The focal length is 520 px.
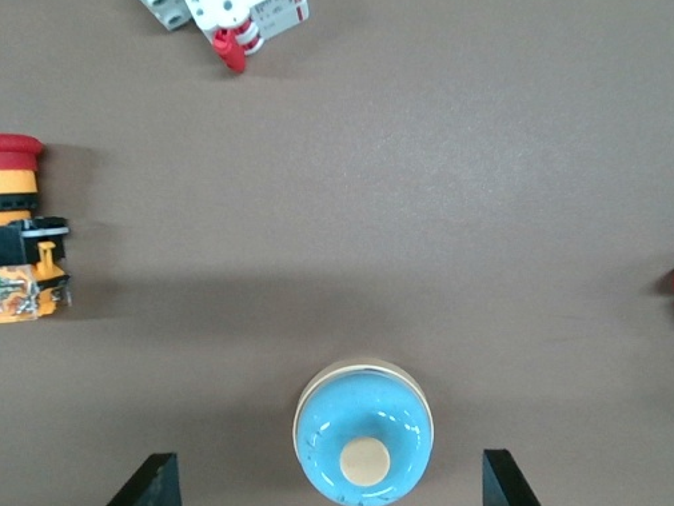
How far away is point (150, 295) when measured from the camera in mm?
241

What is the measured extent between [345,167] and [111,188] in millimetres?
106

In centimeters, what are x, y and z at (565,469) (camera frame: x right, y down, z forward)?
(11.0, 10.4, 23.8)

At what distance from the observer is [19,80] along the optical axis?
0.785ft

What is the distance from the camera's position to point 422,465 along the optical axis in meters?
0.212

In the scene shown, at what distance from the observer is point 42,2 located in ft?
0.780

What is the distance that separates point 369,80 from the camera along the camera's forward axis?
235 millimetres

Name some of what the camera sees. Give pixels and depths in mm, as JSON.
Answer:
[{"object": "bell", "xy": [365, 434], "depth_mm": 204}]

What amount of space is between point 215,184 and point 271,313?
0.064 m

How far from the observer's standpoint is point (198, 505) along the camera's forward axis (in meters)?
0.244

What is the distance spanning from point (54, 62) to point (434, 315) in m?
0.206

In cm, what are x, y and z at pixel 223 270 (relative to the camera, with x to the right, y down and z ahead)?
(-5.2, 0.8, 24.0)

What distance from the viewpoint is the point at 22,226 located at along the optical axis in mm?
215

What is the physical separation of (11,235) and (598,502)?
289mm

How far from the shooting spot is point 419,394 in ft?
0.754
